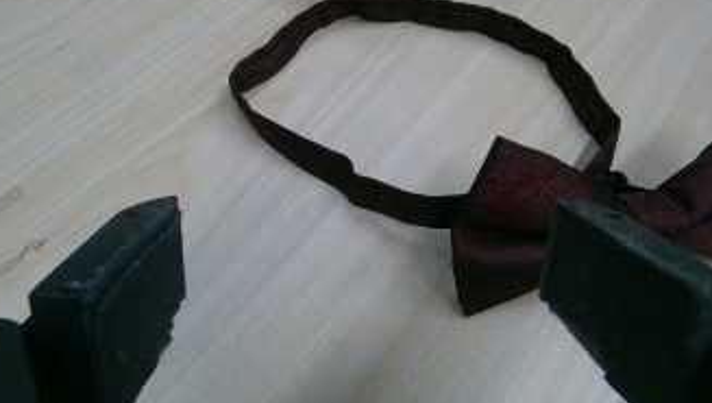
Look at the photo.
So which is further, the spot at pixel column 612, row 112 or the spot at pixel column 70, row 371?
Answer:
the spot at pixel column 612, row 112
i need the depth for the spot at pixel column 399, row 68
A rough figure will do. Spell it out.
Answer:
twenty-two centimetres
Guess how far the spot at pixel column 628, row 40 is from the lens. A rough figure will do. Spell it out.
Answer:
twenty-three centimetres
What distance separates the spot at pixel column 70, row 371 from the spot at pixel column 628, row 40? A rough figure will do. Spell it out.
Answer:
twenty-six centimetres
